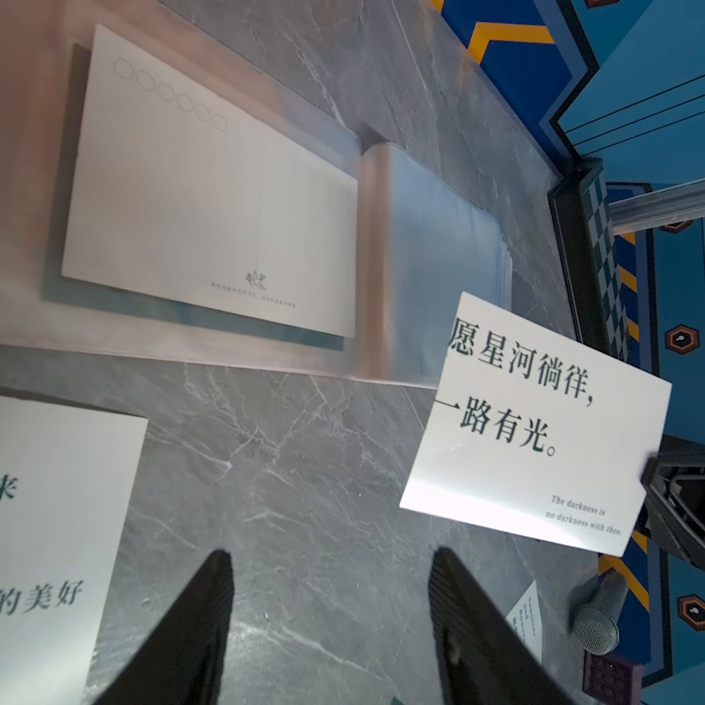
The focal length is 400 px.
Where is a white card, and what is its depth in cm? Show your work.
Location: (541, 478)
Endpoints: (512, 532), (569, 339)
Apparent span = sqrt((569 - 512)^2 + (532 - 339)^2) = 201 px
Actual span: about 9.2 cm
Distance from the camera = focal length * actual span / apparent span = 400 * 9.2 / 201 = 18.3 cm
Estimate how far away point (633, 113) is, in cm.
51.4
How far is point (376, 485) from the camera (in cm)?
26.9
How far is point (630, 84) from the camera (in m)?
0.471
